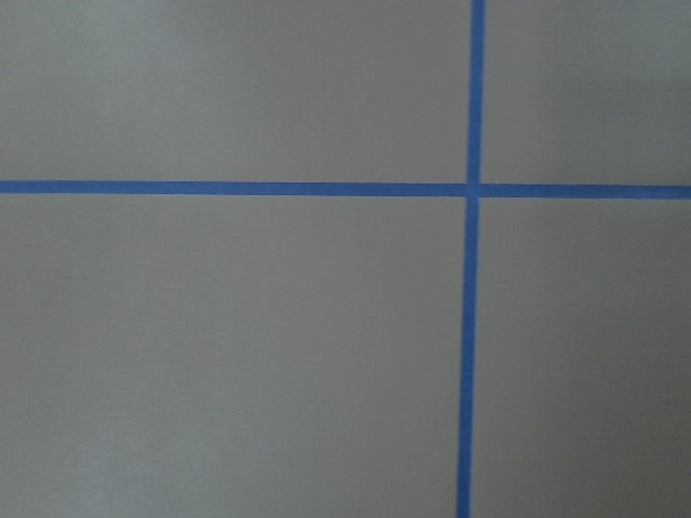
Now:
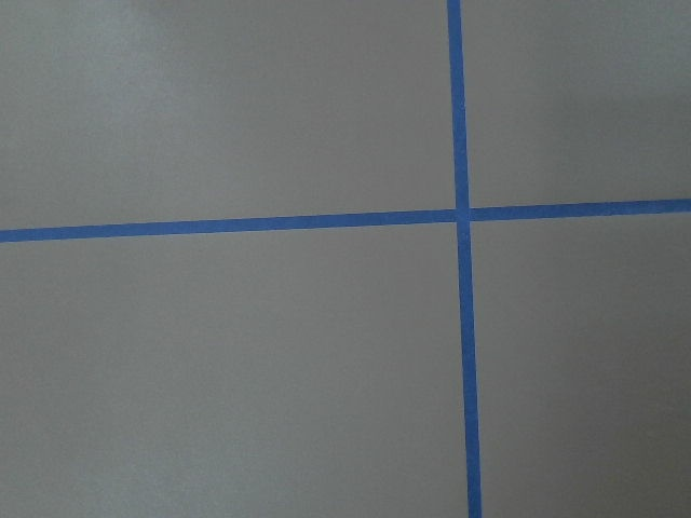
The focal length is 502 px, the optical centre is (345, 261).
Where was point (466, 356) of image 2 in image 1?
[468, 335]
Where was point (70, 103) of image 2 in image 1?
[67, 49]
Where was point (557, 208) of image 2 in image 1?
[569, 189]
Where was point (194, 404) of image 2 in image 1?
[185, 371]
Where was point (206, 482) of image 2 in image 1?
[193, 452]
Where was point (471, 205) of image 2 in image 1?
[481, 180]
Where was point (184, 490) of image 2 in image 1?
[169, 459]
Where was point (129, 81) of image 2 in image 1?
[130, 30]
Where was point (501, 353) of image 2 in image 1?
[503, 333]
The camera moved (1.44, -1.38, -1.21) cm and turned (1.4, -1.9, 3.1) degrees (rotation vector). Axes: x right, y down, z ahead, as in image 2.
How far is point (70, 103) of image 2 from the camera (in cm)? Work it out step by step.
In image 1: (67, 49)
Lens distortion: small
Corrected for the turn = (67, 49) rotated by (-1.4, 1.9, -3.1) degrees = (81, 81)
Disparity in y = 81 - 103 = -22 px
Pixels from centre = 81 - 261 = -180 px
Depth = (focal length × move down - pixels from centre × move ahead) / disparity = (502 × (-1.38) - (-180) × (-1.21)) / (-22) = (-692.76 - 217.8) / (-22) = -910.56 / (-22) = 41.4 cm
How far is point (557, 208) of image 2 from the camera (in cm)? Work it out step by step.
In image 1: (569, 189)
Lens distortion: small
Corrected for the turn = (569, 189) rotated by (-1.4, 1.9, -3.1) degrees = (584, 188)
Disparity in x = 584 - 557 = 27 px
Pixels from centre = 584 - 345 = 239 px
Depth = (focal length × move right - pixels from centre × move ahead) / disparity = (502 × 1.44 - 239 × (-1.21)) / 27 = (722.88 - (-289.19)) / 27 = 1012.07 / 27 = 37.5 cm
